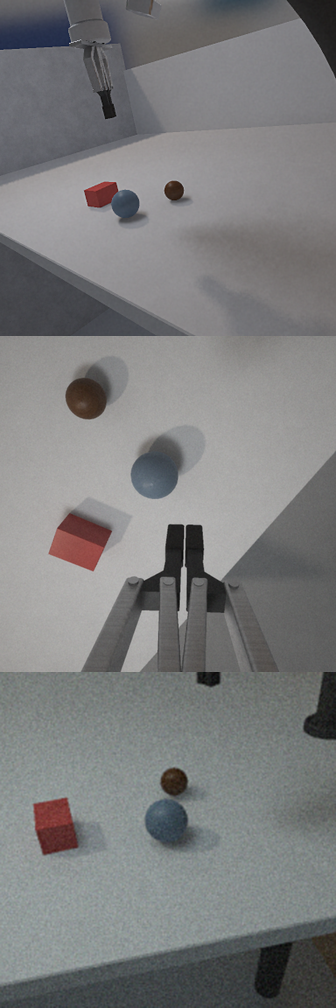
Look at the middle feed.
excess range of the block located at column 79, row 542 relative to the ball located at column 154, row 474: 2.5 inches.
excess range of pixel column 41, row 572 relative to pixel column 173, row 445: 4.3 inches.
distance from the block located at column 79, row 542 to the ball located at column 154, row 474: 5.7 inches.
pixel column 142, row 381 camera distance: 12.7 inches.
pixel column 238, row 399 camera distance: 12.7 inches.
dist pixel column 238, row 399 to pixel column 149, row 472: 5.2 inches.
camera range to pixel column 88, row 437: 14.1 inches.
